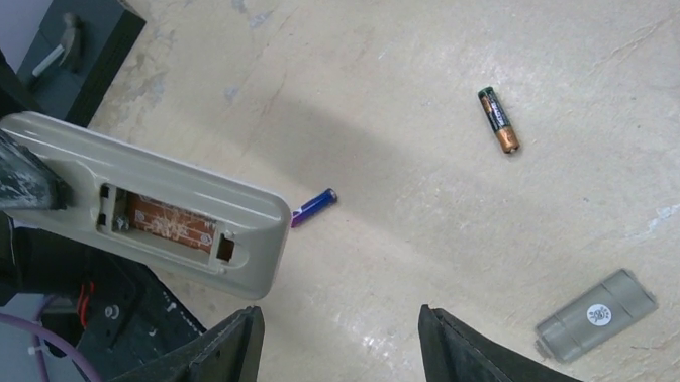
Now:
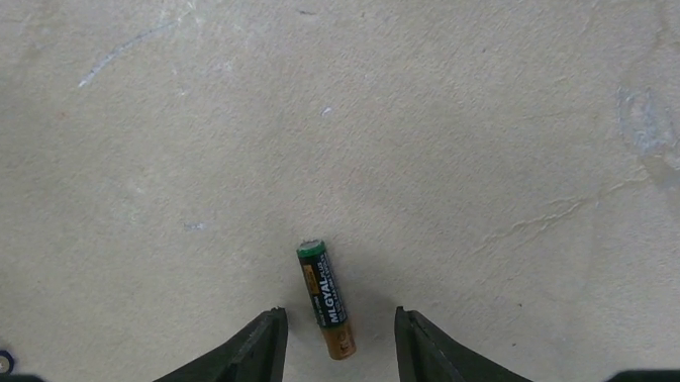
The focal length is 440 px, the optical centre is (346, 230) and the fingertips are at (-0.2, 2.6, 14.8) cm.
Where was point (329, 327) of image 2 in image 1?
[499, 129]
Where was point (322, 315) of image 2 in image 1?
[494, 121]
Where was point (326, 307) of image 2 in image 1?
[497, 118]
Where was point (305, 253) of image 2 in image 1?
[482, 91]
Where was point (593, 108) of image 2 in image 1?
out of view
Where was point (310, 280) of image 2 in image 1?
[486, 105]
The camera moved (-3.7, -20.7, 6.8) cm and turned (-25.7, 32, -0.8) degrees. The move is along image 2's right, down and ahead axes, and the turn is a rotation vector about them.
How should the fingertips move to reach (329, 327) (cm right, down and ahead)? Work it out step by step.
Same point in image 1: (499, 129)
Lens distortion: small
Corrected for the turn = (499, 129) rotated by (25.7, -32, 0.8) degrees = (250, -116)
Disparity in y = -116 − 327 = -443 px
Pixels from centre = -116 − 230 = -346 px
Depth = (focal length × move down − pixels from centre × move ahead) ÷ disparity = (440 × (-20.7) − (-346) × 6.8) ÷ (-443) = (-9108 − (-2352.8)) ÷ (-443) = -6755.2 ÷ (-443) = 15.2 cm
Right of the camera = (x − centre x) × depth ÷ focal length = (329 − 346) × 15.2 ÷ 440 = -0.6 cm
Down from the camera = (y − centre y) × depth ÷ focal length = (327 − 230) × 15.2 ÷ 440 = 3.4 cm
Offset = (right, down, depth) − fingertips = (-0.6, 3.4, 15.2) − (-0.2, 2.6, 14.8) = (-0.4, 0.8, 0.4) cm
Between the fingers? yes
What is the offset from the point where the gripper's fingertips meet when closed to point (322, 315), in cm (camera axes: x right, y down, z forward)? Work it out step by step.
Same point in image 1: (494, 121)
Lens distortion: small
Corrected for the turn = (494, 121) rotated by (25.7, -32, 0.8) degrees = (245, -129)
Disparity in y = -129 − 315 = -444 px
Pixels from centre = -129 − 230 = -359 px
Depth = (focal length × move down − pixels from centre × move ahead) ÷ disparity = (440 × (-20.7) − (-359) × 6.8) ÷ (-444) = (-9108 − (-2441.2)) ÷ (-444) = -6666.8 ÷ (-444) = 15.0 cm
Right of the camera = (x − centre x) × depth ÷ focal length = (322 − 346) × 15.0 ÷ 440 = -0.8 cm
Down from the camera = (y − centre y) × depth ÷ focal length = (315 − 230) × 15.0 ÷ 440 = 2.9 cm
Offset = (right, down, depth) − fingertips = (-0.8, 2.9, 15.0) − (-0.2, 2.6, 14.8) = (-0.6, 0.3, 0.2) cm
Between the fingers? yes
